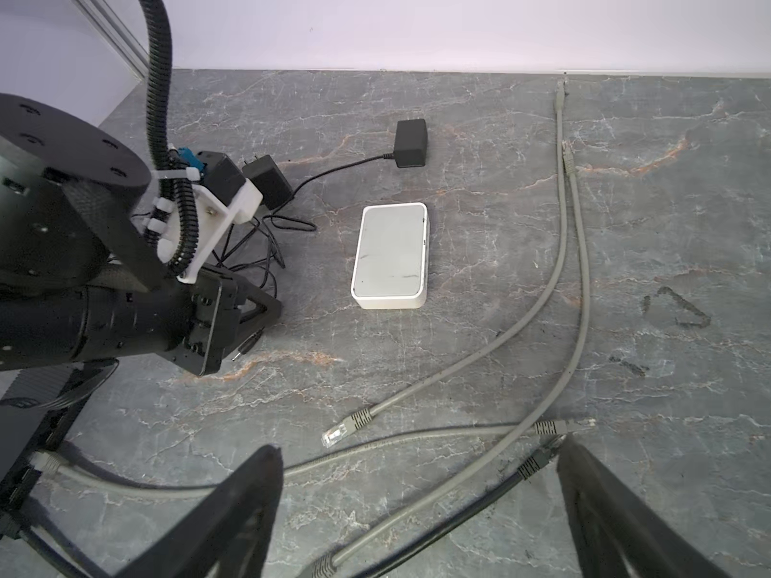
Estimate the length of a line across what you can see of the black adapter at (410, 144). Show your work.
Physical span ≈ 5.3 cm
Endpoints: (410, 120), (410, 166)
Span in the image = 166 − 120 = 46 px
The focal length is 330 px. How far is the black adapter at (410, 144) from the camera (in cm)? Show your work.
Distance = focal length × physical span ÷ span in the image = 330 × 5.3 ÷ 46 = 38.0 cm
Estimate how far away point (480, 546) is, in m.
0.224
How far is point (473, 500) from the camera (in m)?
0.236
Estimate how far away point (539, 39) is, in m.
0.430
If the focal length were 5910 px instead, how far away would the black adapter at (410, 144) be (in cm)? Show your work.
Distance = focal length × physical span ÷ span in the image = 5910 × 5.3 ÷ 46 = 680.9 cm
